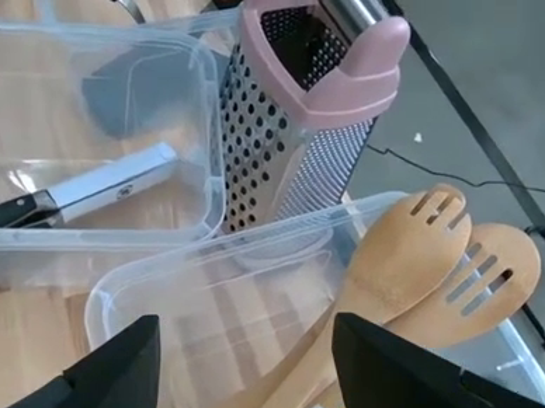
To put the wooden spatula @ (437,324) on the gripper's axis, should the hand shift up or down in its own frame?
down
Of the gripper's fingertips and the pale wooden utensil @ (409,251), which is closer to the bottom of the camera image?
the gripper's fingertips
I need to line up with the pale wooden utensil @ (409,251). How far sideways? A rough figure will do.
12 cm to the right
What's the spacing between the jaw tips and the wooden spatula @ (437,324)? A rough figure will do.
roughly 24 cm
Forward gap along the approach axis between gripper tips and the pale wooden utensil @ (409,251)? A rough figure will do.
roughly 19 cm
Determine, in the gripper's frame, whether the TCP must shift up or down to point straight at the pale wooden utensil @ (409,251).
down
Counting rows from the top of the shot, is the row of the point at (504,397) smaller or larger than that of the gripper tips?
larger
